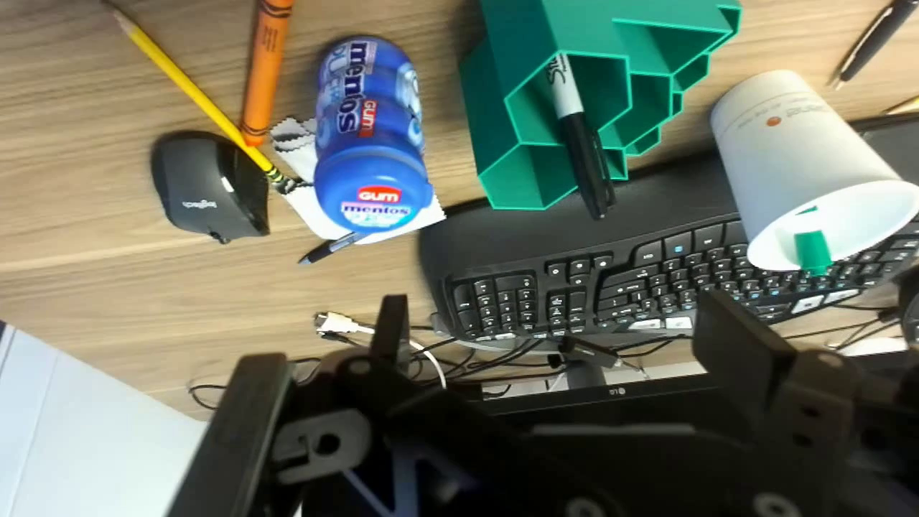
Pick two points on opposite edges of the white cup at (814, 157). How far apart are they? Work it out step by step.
Actual size ~ 12.1 cm
Endpoints: (790, 71), (843, 258)
Size in pixels = sqrt((843 - 790)**2 + (258 - 71)**2) = 194 px
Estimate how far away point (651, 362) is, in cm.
80.3
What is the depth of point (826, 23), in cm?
29.8
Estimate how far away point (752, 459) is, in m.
0.081
